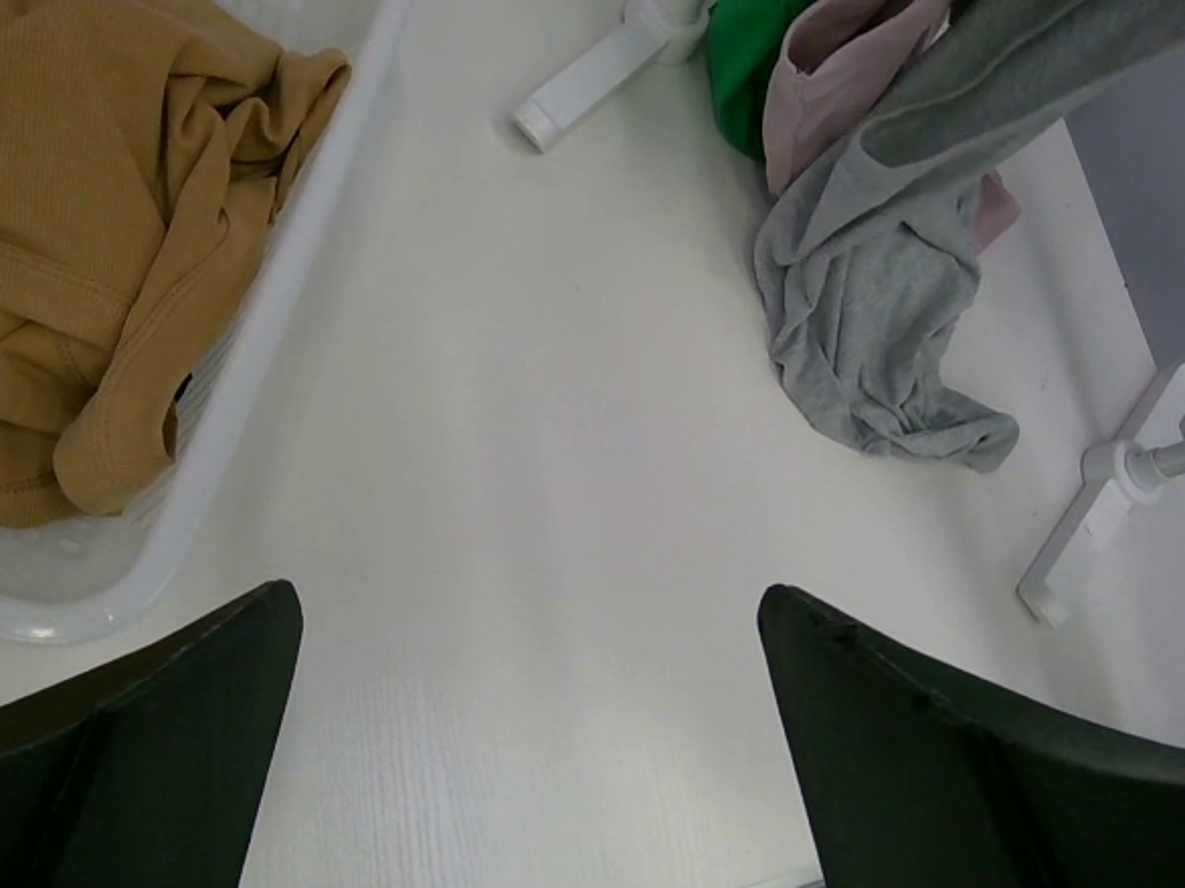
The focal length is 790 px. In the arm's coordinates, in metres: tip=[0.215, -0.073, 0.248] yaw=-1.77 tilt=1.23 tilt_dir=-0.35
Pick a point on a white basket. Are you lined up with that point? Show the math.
White basket: pixel (67, 597)
Spot straight below the gripper: (332, 690)
Error right in the picture ≈ -0.098 m
Error up in the picture ≈ 0.017 m
Picture right, in the arm's axes = (cos(yaw), sin(yaw)) = (cos(-1.77), sin(-1.77)) = (-0.198, -0.980)
Picture up, in the arm's axes = (-sin(yaw), cos(yaw)) = (0.980, -0.198)
Move = error right × picture right + error up × picture up = -0.098 × (-0.198, -0.980) + 0.017 × (0.980, -0.198) = (0.036, 0.093) m
New position = tip + move = (0.215, -0.073) + (0.036, 0.093) = (0.251, 0.020) m
Length of the move = √(0.036² + 0.093²) = 0.100 m
Lined up (within 0.02 m)? 0.100 ≥ 0.02, so no
